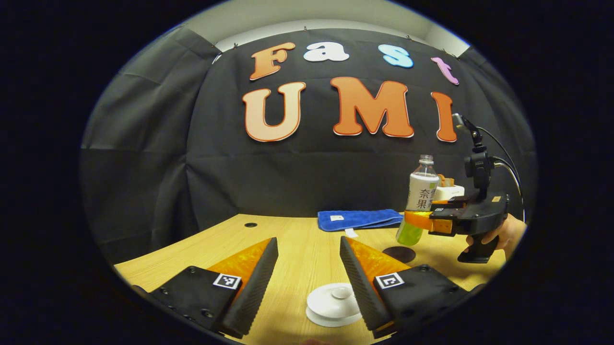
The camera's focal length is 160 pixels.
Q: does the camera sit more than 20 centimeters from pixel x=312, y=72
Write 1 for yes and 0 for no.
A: 1
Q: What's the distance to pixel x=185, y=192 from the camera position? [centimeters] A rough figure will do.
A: 60 centimeters
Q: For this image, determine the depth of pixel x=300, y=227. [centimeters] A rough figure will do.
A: 58 centimeters
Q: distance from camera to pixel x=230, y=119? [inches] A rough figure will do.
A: 27 inches
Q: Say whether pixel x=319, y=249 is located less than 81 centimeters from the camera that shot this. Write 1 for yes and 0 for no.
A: 1
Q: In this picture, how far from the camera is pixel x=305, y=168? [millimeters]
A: 655 millimeters
